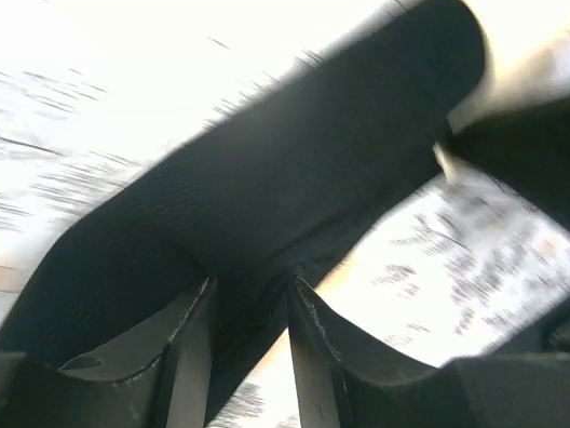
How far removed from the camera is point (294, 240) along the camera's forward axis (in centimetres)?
15.5

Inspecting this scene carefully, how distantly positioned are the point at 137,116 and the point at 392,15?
0.090 metres

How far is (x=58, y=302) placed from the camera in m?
0.127

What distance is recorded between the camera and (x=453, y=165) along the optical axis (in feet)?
0.600

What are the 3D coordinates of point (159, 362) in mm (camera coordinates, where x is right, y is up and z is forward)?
(-22, -26, 72)

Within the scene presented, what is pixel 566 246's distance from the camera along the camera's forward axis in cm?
24.4

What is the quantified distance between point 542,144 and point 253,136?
9.3cm

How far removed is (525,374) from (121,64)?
0.380 feet

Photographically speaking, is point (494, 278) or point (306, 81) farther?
point (494, 278)

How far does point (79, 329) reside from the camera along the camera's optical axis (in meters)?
0.133

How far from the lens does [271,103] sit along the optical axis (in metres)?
0.137

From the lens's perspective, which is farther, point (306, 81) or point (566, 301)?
point (566, 301)

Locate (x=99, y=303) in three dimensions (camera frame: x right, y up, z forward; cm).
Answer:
(-6.1, -2.9, 13.4)

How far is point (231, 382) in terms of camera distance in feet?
0.542

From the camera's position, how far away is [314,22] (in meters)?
0.135

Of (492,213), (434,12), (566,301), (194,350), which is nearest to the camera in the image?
(194,350)

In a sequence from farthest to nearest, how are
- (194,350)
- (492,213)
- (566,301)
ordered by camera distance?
(566,301) > (492,213) > (194,350)

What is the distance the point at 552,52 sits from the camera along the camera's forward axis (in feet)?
0.609

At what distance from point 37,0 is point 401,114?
11.9 centimetres

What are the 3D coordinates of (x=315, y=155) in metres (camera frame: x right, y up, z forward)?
(0.010, 0.020, 0.149)

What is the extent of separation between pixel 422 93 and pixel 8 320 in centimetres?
16.0

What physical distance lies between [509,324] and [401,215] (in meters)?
0.122
